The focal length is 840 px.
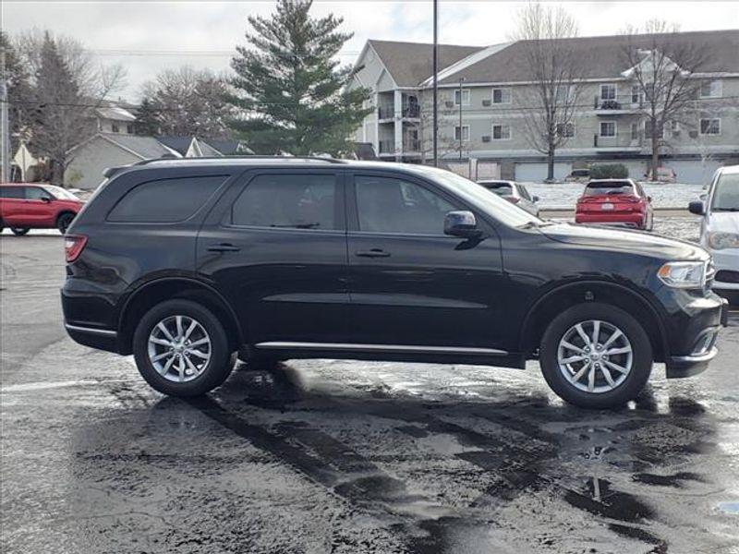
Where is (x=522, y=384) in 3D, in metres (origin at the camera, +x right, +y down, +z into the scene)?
(1.29, 0.91, 7.09)

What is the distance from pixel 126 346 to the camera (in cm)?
693

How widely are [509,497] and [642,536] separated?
77 cm

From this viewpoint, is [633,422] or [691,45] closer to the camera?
[633,422]

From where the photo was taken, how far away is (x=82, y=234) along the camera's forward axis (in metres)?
6.90

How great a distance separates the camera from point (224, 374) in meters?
6.77

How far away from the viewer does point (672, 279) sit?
604 centimetres

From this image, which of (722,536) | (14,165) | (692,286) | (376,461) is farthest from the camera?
(14,165)

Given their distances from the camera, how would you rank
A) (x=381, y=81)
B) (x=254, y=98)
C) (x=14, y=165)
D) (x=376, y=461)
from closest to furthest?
(x=376, y=461) → (x=254, y=98) → (x=14, y=165) → (x=381, y=81)

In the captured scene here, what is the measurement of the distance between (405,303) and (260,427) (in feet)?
4.64

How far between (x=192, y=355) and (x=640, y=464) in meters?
3.56

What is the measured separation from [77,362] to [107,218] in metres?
2.06

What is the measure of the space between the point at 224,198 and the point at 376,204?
1.24m

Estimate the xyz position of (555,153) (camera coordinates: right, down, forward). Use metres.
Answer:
(15.00, -9.94, 67.75)

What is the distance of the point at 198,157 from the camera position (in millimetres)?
7391

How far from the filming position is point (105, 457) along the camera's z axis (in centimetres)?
532

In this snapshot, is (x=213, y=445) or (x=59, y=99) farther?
(x=59, y=99)

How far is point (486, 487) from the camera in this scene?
15.2 ft

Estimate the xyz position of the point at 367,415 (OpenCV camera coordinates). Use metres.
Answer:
(-0.02, 1.02, 6.20)

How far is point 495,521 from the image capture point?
417cm

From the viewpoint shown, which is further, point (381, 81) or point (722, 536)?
point (381, 81)

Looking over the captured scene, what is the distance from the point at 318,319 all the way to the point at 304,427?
95 cm

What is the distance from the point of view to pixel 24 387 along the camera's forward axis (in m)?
7.22
